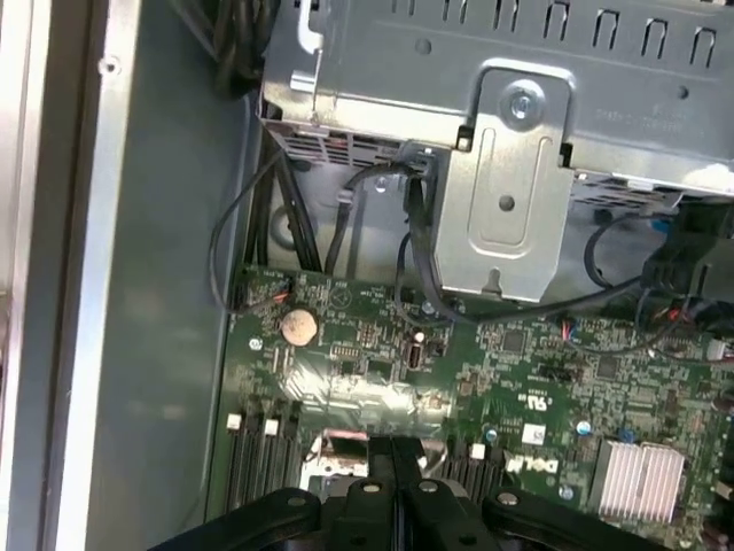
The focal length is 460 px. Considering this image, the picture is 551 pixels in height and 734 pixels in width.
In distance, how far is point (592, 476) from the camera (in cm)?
27.5

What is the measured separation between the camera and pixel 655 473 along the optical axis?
26.8cm

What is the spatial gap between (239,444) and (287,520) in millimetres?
184

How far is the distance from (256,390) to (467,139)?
18.1 centimetres

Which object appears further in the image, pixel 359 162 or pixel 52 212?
pixel 359 162

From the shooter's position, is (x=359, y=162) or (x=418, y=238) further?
(x=359, y=162)

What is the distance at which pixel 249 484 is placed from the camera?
268 millimetres

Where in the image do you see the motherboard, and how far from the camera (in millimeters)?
[367, 346], 265 millimeters

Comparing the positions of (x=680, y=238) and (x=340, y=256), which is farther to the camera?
(x=340, y=256)

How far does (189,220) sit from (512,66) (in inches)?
5.42

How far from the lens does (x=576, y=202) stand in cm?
27.1

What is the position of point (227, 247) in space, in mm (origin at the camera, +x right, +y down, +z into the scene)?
(-73, -19, 242)

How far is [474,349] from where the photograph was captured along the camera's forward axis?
267mm

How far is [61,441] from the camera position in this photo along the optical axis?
11.0 cm

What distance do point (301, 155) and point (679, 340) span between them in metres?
0.244

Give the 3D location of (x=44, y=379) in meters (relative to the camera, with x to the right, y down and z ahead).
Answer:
(-0.077, 0.023, 0.108)

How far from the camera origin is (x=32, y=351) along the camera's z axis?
0.348 feet

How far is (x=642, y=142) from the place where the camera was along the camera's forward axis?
0.176 meters
